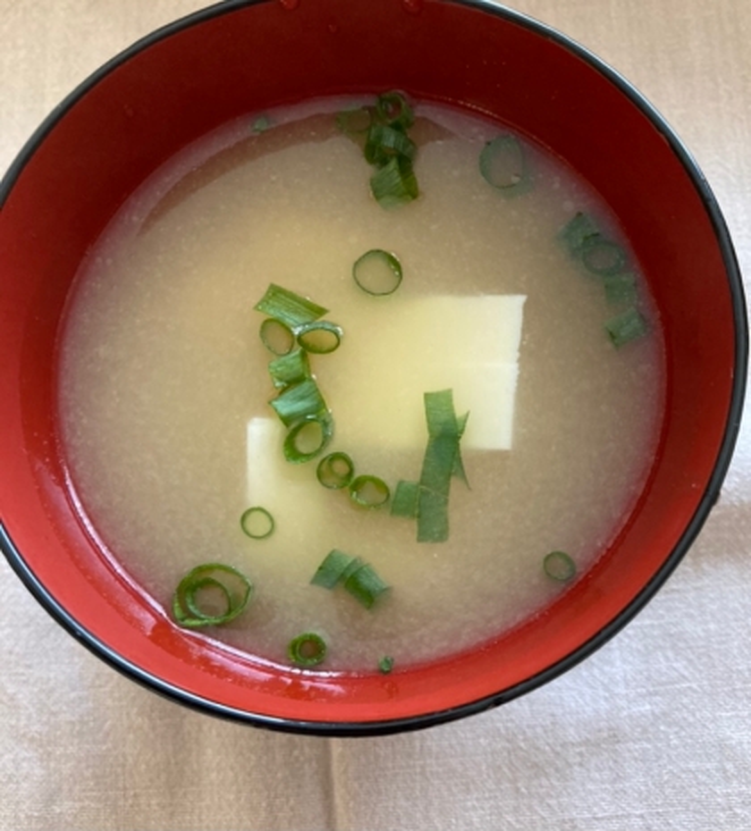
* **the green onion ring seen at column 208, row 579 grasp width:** 0.012 meters
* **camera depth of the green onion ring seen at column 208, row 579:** 0.229 meters
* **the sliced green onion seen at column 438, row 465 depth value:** 0.227 meters
